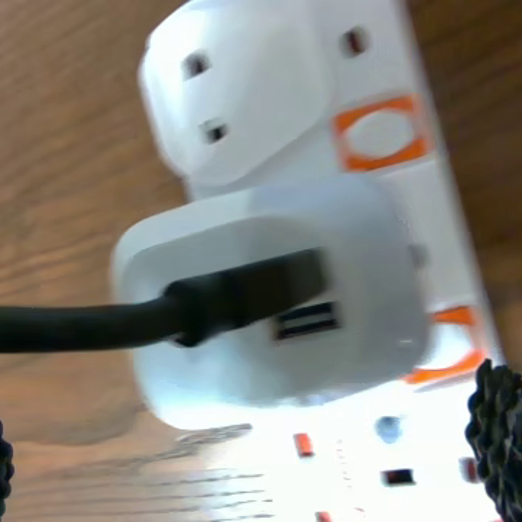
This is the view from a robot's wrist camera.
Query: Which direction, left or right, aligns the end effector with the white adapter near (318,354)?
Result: right
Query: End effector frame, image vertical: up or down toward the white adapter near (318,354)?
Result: up
